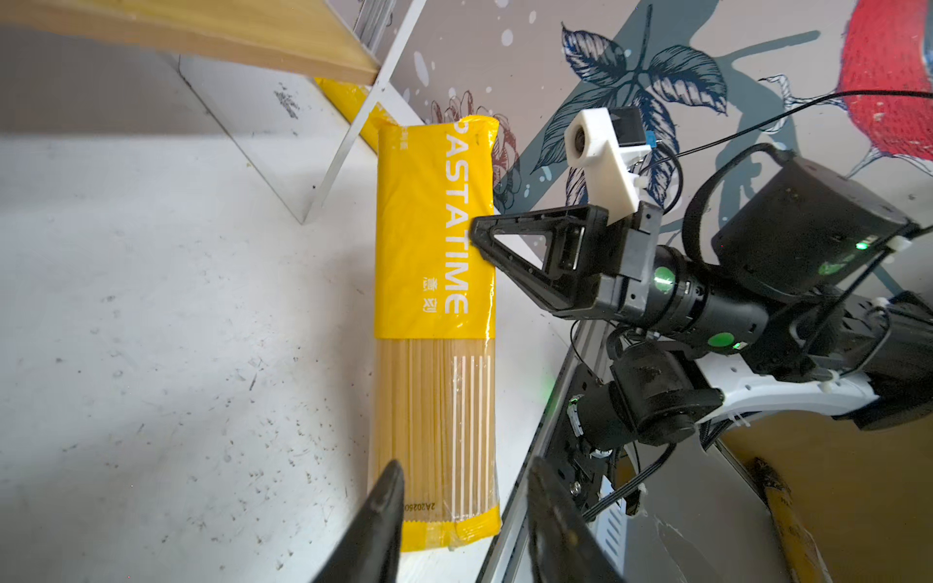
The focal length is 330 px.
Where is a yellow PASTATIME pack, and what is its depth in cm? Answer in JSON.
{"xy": [435, 280], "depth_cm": 21.3}
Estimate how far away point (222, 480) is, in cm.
19.0
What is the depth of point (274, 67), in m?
0.181
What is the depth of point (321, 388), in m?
0.252
